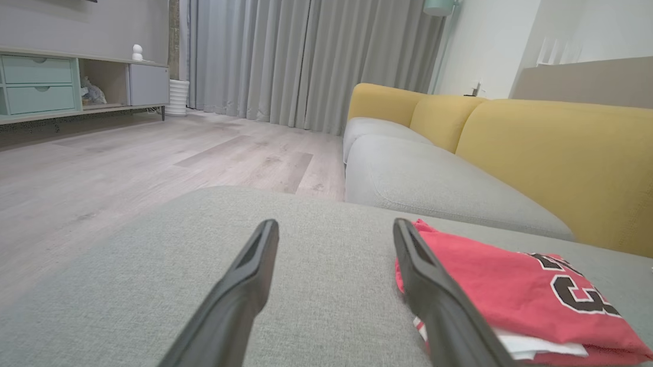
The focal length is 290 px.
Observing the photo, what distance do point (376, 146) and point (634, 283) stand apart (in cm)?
101.0

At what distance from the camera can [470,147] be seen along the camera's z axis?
151.2 cm

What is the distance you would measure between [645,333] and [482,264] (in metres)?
0.20

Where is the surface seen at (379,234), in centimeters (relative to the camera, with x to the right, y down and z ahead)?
(7.3, 7.1, 39.6)

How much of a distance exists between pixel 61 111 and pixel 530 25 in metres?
2.84

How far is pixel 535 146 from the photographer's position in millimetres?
1003

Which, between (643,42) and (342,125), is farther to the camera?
(342,125)

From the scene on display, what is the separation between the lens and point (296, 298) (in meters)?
0.26

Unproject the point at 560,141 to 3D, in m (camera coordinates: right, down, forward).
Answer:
(0.743, -0.134, 0.889)

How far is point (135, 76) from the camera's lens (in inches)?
91.47

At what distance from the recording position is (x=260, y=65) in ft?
12.15

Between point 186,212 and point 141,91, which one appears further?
point 141,91

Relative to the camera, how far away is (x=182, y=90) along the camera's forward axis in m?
3.11

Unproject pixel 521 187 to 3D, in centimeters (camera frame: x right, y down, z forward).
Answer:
(71.1, 1.5, 102.7)

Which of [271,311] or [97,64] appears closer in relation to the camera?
[271,311]

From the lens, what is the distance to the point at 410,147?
4.451 feet

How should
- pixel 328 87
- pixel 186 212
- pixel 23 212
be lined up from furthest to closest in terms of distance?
pixel 328 87 > pixel 23 212 > pixel 186 212

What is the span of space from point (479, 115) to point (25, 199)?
2016mm

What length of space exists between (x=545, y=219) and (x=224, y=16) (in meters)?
3.94

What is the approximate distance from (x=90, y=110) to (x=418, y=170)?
7.071ft

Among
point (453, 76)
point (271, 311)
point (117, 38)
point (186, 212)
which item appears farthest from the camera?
point (453, 76)

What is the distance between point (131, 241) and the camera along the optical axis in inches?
12.85

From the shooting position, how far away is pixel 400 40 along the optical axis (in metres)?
3.56
